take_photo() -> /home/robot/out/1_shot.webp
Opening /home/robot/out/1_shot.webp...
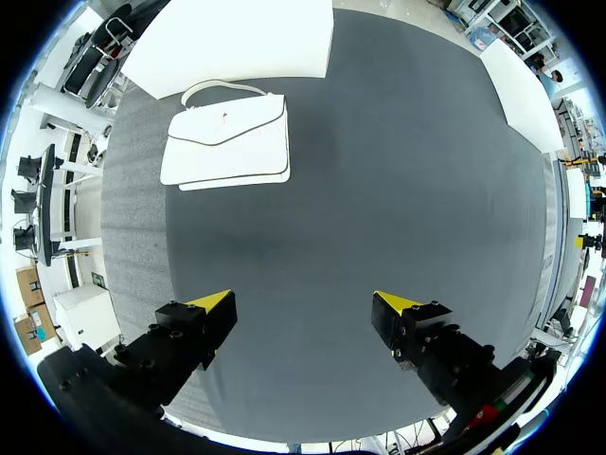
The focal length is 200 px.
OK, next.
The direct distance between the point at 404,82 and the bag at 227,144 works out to 37.9 cm.
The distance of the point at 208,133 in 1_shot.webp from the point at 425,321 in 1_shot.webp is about 31.1 cm.
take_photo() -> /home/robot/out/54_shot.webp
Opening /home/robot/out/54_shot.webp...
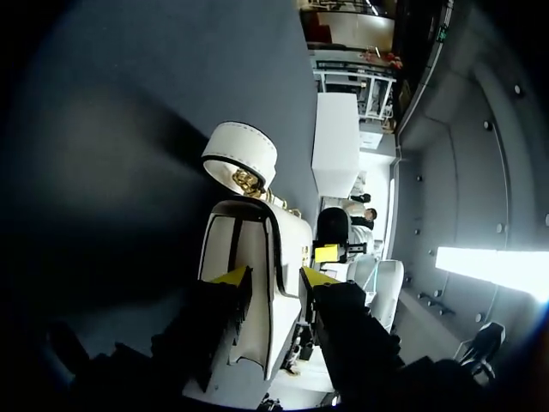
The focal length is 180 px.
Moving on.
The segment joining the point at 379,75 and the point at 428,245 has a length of 391.2 cm.
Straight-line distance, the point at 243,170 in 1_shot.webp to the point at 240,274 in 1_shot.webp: 17.4 cm.
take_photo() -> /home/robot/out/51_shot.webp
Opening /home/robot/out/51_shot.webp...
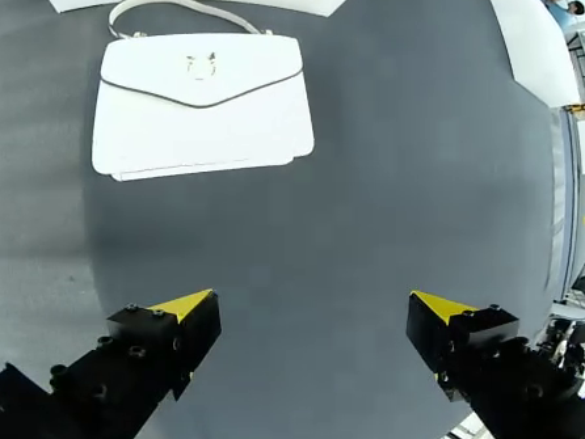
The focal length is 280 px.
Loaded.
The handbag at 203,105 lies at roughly 21.0 cm from the camera.
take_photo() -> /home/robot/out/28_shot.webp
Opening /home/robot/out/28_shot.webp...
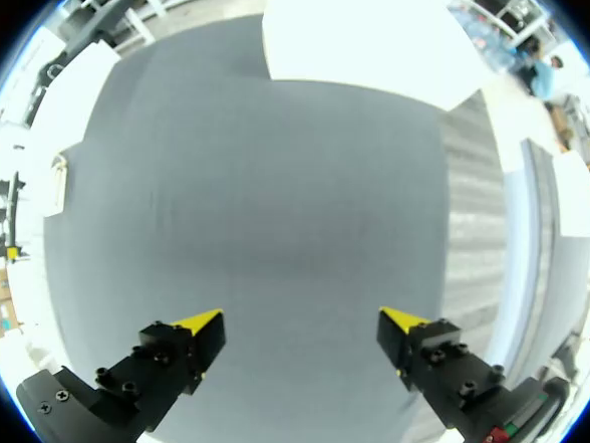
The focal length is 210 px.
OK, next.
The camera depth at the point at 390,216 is 32.2 cm.
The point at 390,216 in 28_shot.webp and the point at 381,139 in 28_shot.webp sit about 13.5 cm from each other.
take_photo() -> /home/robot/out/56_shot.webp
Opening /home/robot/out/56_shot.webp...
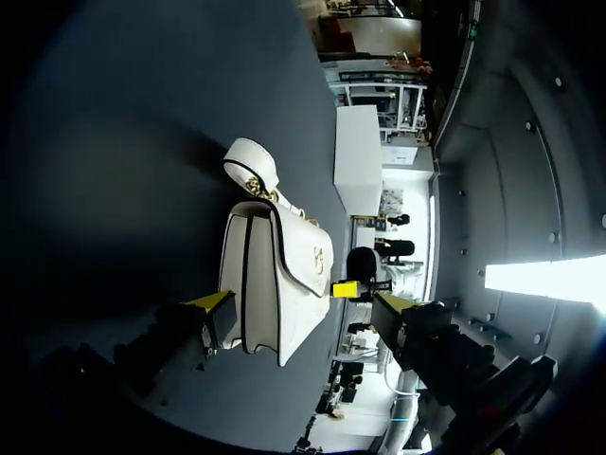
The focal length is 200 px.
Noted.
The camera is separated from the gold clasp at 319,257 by 23.7 cm.
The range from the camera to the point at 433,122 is 396.0 cm.
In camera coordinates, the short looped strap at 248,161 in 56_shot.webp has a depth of 13.6 cm.
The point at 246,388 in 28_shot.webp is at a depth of 30.9 cm.
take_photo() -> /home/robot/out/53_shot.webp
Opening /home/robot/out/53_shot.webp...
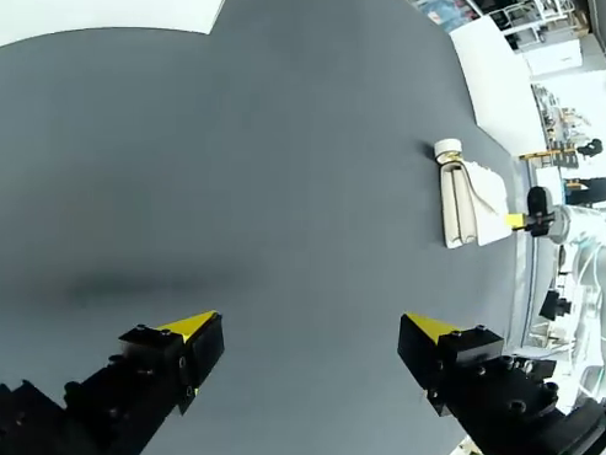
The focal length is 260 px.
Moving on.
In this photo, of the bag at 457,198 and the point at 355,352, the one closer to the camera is the point at 355,352.
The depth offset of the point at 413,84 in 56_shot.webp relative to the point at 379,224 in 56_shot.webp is -309.2 cm.
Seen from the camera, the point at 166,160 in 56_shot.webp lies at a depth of 10.4 cm.
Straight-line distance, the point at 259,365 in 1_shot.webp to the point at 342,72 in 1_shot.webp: 60.9 cm.
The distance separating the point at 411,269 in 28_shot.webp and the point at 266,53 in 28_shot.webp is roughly 44.0 cm.
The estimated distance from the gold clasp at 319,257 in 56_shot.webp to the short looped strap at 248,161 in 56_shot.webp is 14.4 cm.
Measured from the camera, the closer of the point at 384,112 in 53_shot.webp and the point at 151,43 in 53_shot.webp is the point at 151,43 in 53_shot.webp.
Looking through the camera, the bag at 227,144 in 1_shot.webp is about 24.8 cm away.
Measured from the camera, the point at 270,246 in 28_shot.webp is 32.3 cm away.
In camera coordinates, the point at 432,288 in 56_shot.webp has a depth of 475.3 cm.
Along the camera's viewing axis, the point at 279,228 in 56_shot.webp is 14.9 cm out.
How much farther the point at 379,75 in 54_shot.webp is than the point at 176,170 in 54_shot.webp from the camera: 220.9 cm.
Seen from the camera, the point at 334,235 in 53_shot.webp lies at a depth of 26.5 cm.
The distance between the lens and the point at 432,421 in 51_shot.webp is 49.2 cm.
